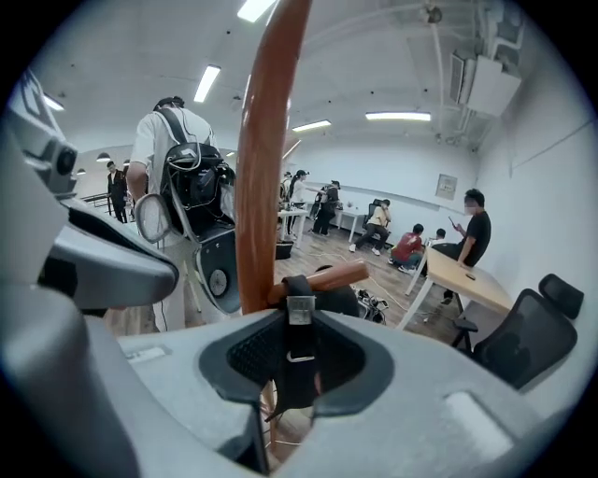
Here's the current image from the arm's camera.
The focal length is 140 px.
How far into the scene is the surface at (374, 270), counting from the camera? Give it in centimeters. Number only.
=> 236.8
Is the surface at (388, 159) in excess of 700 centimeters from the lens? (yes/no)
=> no
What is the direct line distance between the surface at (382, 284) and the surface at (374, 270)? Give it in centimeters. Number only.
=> 41.7
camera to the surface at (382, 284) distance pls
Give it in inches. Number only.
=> 78.0
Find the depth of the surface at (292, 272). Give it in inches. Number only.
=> 81.5
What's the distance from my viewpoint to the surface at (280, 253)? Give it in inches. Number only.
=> 91.6
